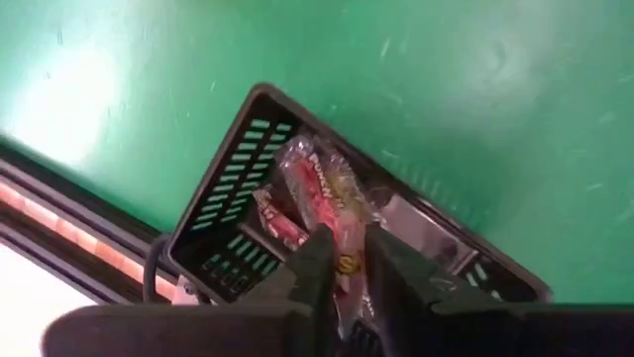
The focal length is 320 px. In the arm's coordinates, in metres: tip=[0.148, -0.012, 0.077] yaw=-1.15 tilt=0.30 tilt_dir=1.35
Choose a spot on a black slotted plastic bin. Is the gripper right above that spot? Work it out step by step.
Black slotted plastic bin: at (233, 188)
Where the gripper would land: (369, 195)
Offset right in the picture ~ -0.070 m
Offset up in the picture ~ 0.005 m
Picture right, in the arm's axes = (cos(yaw), sin(yaw)) = (cos(-1.15), sin(-1.15)) = (0.408, -0.913)
Picture up, in the arm's axes = (-sin(yaw), cos(yaw)) = (0.913, 0.408)
Move = offset right * picture right + offset up * picture up = -0.070 * (0.408, -0.913) + 0.005 * (0.913, 0.408) = (-0.024, 0.066) m
New position = tip + move = (0.148, -0.012) + (-0.024, 0.066) = (0.124, 0.054) m
Distance to move = sqrt((-0.024)**2 + 0.066**2) = 0.070 m
Lined up (within 0.02 m)? 0.070 >= 0.02, so no
